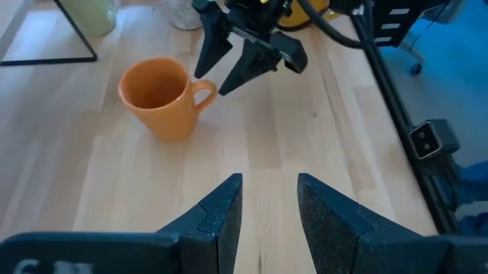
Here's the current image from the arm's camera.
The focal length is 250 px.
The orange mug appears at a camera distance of 36.1 centimetres.
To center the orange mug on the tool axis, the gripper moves 14.0 centimetres to the left and 0.0 centimetres up.
